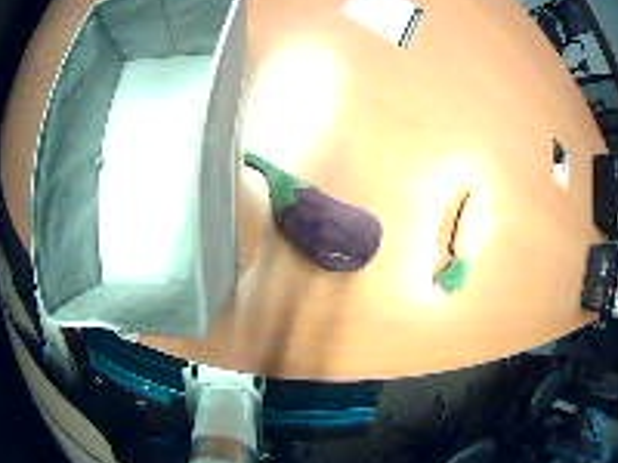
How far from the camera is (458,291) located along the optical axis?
15.62 inches

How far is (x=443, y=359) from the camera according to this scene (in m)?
0.399

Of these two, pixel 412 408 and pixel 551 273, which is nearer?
pixel 551 273

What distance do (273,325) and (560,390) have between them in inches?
105.10

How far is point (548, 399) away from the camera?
2.869 feet

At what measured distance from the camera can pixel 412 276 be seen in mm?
377

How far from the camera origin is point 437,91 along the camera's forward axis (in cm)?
36.7

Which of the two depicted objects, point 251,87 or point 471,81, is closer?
point 251,87

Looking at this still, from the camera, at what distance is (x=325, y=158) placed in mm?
346

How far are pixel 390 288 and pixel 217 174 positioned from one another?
1.005ft

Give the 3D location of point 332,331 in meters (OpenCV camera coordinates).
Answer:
(0.028, 0.160, 0.360)

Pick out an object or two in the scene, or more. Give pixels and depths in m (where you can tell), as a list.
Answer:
- orange table (400, 103): 0.358 m
- purple toy eggplant (325, 223): 0.269 m
- orange toy carrot (455, 229): 0.374 m
- grey fabric container (137, 165)

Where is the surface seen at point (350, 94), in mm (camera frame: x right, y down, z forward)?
(53, -227, 345)

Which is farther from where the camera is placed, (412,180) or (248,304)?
(412,180)

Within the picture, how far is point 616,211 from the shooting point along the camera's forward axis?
0.396 meters

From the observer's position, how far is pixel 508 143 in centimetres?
40.5

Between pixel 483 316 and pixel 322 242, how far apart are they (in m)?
0.446

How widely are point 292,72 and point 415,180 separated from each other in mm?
278
